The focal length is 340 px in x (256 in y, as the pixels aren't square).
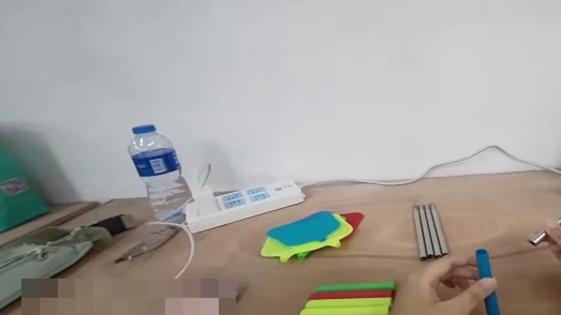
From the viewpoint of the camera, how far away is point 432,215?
1.786ft

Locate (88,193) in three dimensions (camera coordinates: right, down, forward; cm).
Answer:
(-40.5, 9.6, 103.1)

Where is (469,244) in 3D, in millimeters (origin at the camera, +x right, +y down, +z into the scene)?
(252, 166, 443)

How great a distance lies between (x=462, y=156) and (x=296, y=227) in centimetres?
36.4

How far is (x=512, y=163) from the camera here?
629 millimetres

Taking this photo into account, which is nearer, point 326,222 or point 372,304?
point 372,304

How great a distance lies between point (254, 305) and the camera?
47.1 centimetres

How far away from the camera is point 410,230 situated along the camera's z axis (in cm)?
51.8

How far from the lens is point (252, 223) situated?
27.16 inches

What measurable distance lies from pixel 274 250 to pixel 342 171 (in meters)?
0.272

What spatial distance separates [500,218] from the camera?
48.1cm

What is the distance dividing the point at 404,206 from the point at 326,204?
154mm

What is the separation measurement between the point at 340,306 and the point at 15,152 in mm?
837

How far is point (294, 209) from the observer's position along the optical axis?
2.284 ft

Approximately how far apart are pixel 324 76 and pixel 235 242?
15.74 inches

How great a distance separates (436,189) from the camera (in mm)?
648

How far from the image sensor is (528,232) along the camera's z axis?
1.415 ft

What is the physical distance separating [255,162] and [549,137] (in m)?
0.635

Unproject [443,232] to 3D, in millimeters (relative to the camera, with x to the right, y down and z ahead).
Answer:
(235, 154, 488)
